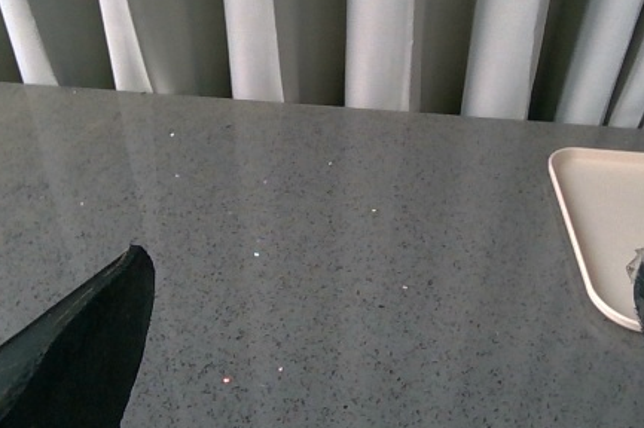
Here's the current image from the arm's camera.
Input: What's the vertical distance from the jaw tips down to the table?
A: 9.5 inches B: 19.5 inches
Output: A
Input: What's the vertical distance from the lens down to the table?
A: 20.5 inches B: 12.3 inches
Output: B
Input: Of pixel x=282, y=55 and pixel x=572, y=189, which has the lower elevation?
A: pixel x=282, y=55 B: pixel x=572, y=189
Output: B
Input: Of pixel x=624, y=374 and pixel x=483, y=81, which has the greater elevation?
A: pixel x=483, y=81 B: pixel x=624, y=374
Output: A
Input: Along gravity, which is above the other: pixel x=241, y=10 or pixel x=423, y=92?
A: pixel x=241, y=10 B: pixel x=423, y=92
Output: A
